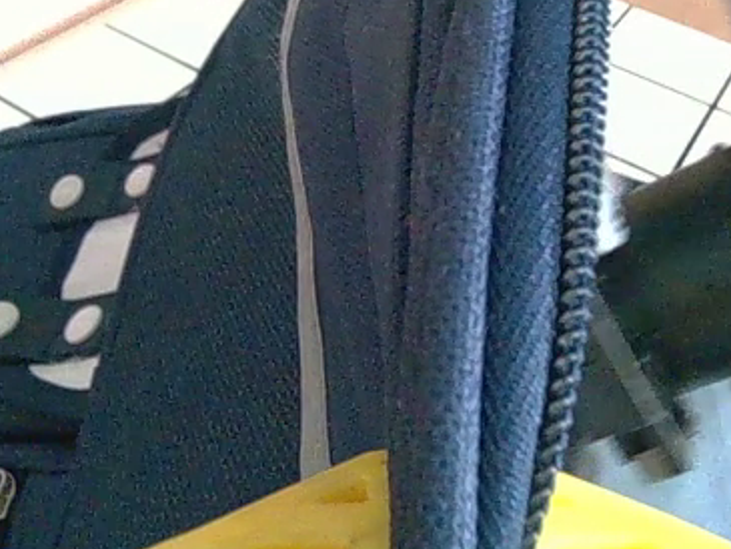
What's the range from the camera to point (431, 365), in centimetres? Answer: 6.2 centimetres
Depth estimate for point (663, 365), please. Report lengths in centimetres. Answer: 19.7 centimetres
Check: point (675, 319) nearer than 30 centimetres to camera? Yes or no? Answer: yes
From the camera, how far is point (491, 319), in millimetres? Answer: 62 millimetres
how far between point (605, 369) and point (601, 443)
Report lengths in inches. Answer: 1.6 inches
